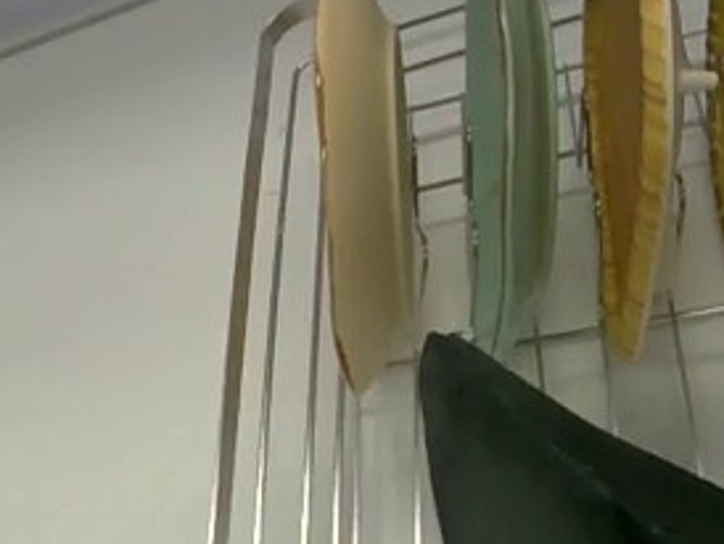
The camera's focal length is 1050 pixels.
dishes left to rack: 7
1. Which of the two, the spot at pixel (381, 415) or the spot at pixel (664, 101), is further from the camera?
The spot at pixel (381, 415), it's more distant.
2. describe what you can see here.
a metal wire rack stands on a pale, plain surface, holding several dishes on edge in cream, green and yellow-brown. a dark gripper finger reaches in from the bottom right.
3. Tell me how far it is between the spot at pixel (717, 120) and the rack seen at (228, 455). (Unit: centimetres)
About 29.0 cm apart.
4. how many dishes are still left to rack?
there are 7 dishes left to rack.
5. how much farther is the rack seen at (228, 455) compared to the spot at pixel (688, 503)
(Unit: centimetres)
Around 45.1 cm deeper.
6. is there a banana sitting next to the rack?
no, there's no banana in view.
